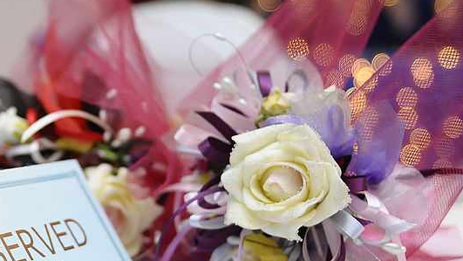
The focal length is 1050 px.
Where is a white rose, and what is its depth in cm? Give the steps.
Position in the image: (282, 181)
Opposite edges: (221, 178), (346, 186)
Apparent size = sqrt((346 - 221)**2 + (186 - 178)**2) = 125 px
Physical size ~ 6.2 cm
Distance = focal length * physical size / apparent size = 1050 * 6.2 / 125 = 52.1 cm
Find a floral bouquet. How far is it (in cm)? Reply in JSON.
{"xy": [80, 101], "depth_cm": 65.2}
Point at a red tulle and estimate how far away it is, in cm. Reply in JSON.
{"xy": [96, 57], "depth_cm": 64.4}
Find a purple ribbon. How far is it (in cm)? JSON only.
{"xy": [166, 230], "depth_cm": 56.2}
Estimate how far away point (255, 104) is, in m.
0.566
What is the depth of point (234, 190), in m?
0.531
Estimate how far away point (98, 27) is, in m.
0.657
